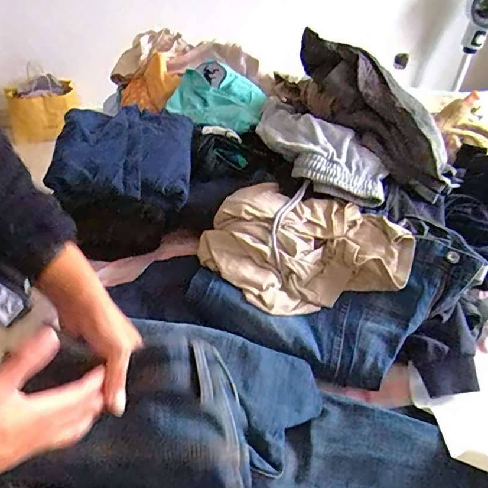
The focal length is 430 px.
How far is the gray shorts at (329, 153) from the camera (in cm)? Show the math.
Edge pixels: (256, 126), (385, 178)
Actual span ~ 25.8 cm
Span in the image = sqrt((385 - 256)**2 + (178 - 126)**2) = 139 px
Depth = focal length * actual span / span in the image = 430 * 25.8 / 139 = 79.8 cm
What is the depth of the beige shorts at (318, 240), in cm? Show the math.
Edge pixels: (204, 231), (406, 285)
Actual span ~ 33.9 cm
Span in the image = sqrt((406 - 204)**2 + (285 - 231)**2) = 209 px
Depth = focal length * actual span / span in the image = 430 * 33.9 / 209 = 69.7 cm
